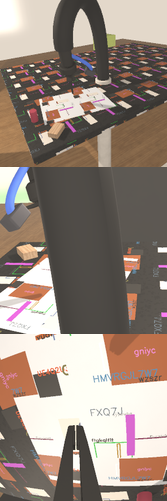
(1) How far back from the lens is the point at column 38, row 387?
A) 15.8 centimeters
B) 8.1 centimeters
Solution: A
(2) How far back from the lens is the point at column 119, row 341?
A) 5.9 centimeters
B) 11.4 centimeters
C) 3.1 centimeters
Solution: B
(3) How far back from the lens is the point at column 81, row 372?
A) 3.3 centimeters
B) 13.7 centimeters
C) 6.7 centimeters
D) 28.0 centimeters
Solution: B
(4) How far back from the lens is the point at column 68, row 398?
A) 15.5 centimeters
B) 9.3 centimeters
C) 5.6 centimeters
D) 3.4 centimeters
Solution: A
